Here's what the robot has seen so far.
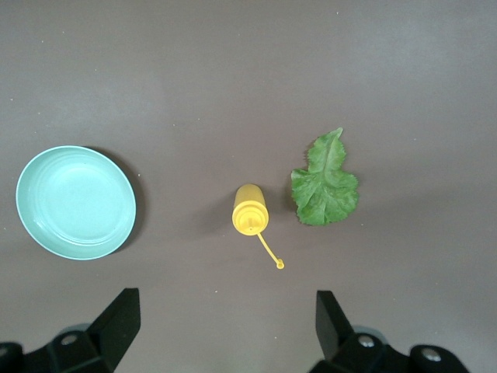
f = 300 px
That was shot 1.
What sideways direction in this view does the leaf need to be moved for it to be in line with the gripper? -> Left.
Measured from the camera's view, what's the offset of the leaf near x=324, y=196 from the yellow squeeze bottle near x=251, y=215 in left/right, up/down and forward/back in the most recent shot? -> Right: 128 mm / up: 21 mm / forward: 140 mm.
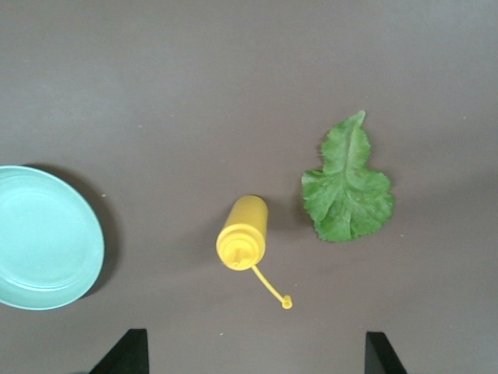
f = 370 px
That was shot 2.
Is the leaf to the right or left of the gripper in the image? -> Right.
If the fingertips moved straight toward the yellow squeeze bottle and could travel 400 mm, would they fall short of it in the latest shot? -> Nope.
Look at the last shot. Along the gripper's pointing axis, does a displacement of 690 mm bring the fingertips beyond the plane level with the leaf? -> Yep.
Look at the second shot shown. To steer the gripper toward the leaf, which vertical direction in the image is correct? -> Up.
